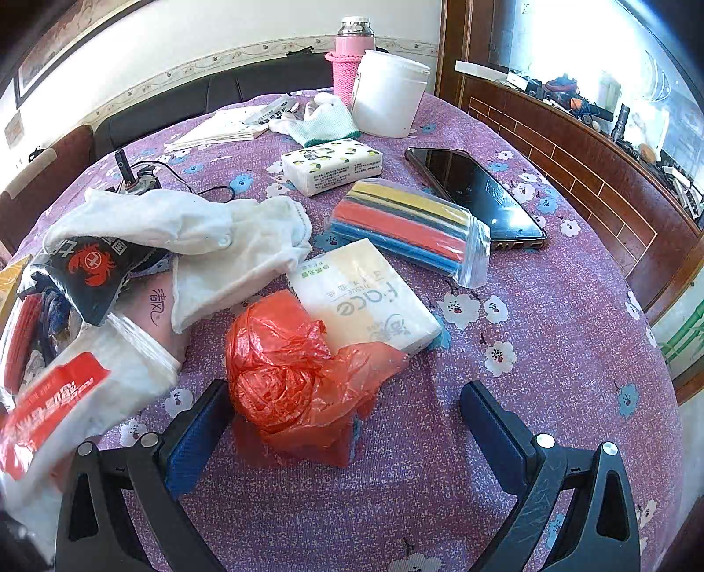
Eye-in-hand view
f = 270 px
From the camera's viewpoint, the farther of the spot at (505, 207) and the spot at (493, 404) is the spot at (505, 207).
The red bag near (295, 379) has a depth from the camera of 8.3 centimeters.
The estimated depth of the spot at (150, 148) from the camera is 35.6 centimeters.
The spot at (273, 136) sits 29.4 centimeters from the camera.
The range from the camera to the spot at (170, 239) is 10.4 centimeters.
